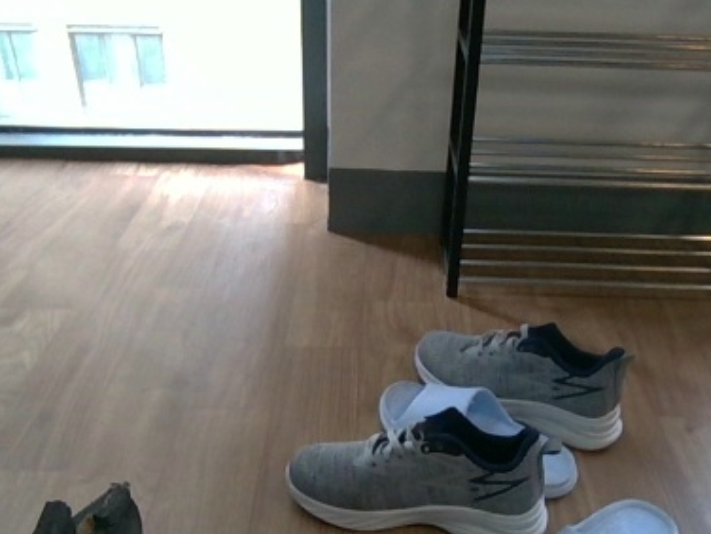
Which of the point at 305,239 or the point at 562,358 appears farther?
the point at 305,239

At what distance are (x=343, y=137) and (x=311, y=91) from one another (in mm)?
313

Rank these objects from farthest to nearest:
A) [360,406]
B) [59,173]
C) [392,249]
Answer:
[59,173] → [392,249] → [360,406]

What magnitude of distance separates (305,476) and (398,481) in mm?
96

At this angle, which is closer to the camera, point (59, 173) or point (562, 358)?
point (562, 358)

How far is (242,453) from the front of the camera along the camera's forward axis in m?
0.823

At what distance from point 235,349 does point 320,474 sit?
1.110ft

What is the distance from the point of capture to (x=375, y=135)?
1282 millimetres

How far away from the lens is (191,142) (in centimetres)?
175.2

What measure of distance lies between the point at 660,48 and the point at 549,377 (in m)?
0.556

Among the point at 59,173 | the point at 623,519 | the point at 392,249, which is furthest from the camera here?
the point at 59,173

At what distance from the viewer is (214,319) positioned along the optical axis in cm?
109.0

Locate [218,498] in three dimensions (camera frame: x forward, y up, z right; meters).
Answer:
(0.761, -0.239, -0.142)

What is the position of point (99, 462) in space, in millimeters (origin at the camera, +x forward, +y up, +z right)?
(813, -214, -281)

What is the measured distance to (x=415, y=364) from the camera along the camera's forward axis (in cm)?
97.5

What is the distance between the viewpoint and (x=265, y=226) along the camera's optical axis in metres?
1.387

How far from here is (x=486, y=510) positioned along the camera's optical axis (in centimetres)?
68.1

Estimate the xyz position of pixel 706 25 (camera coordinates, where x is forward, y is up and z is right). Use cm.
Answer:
(110.8, 34.3, 50.2)

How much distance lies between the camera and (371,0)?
1.189 m

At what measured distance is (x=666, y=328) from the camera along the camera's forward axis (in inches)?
40.96

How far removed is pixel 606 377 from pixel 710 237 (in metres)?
0.602

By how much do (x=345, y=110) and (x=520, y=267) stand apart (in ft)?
1.266

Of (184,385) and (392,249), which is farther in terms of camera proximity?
(392,249)
